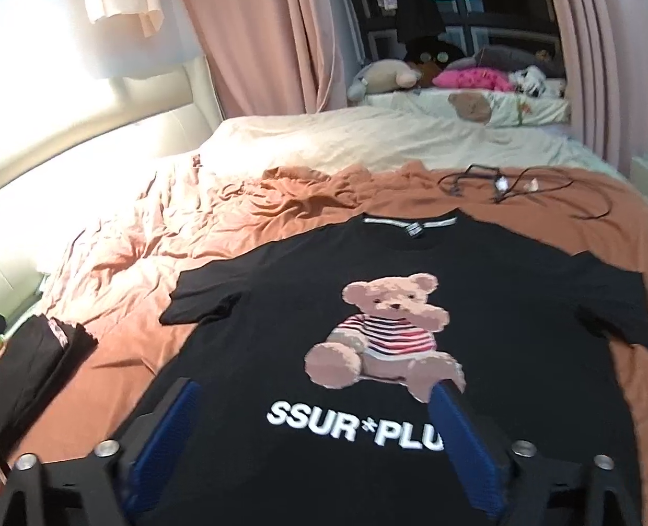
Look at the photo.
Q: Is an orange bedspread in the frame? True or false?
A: True
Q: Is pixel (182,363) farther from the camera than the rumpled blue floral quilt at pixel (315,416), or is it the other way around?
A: Not found
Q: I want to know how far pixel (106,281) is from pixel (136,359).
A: 35 centimeters
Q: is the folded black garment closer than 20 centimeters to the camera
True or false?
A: False
